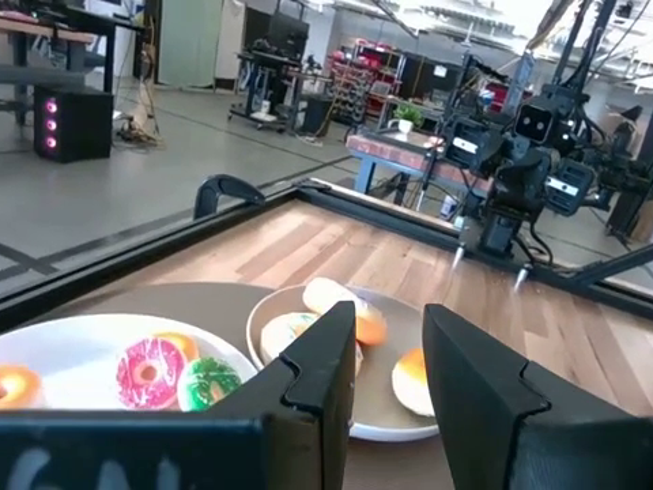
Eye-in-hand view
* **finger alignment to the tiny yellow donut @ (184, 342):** 13.3 centimetres left, then 11.1 centimetres down
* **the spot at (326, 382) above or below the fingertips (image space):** below
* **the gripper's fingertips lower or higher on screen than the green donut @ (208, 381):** higher
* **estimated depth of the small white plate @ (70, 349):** 31.1 centimetres
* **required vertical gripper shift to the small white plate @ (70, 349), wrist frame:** 11.7 centimetres down
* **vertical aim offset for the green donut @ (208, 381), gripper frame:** 11.6 centimetres down
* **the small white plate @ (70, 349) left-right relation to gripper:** left
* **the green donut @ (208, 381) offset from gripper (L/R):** 10.5 centimetres left
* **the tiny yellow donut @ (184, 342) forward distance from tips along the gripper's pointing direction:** 17.2 centimetres
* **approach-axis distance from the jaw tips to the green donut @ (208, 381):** 13.4 centimetres
